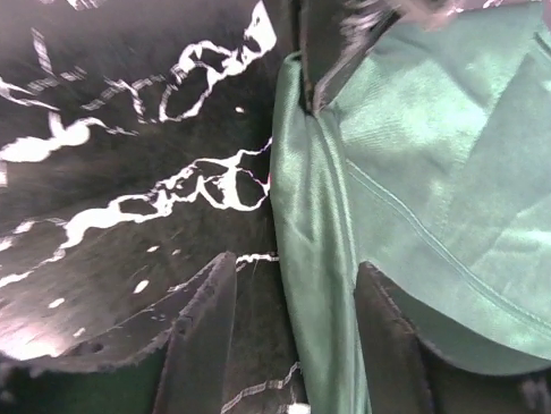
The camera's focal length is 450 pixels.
Point 147,98 has a depth from the camera of 185 mm.
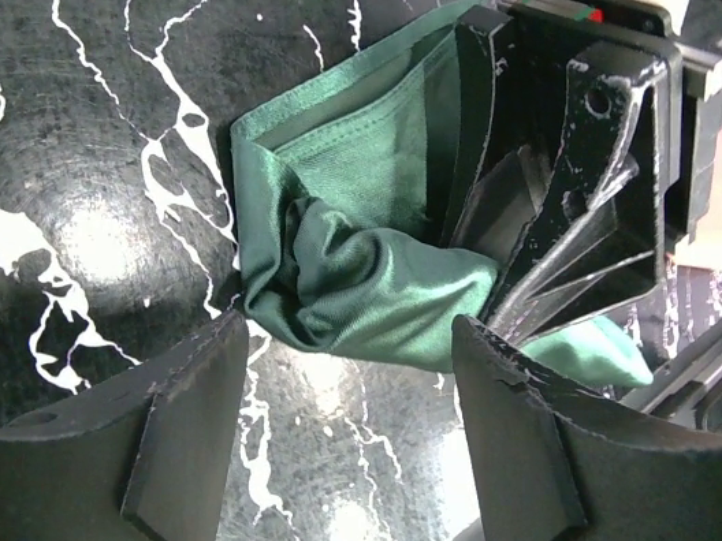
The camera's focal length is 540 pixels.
Point 404,295 has a depth from the camera of 171 mm.
